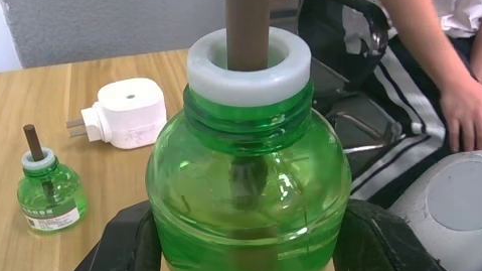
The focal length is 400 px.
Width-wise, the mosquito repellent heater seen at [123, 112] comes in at 7.2 centimetres.
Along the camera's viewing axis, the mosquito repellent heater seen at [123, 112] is 32.4 centimetres out.
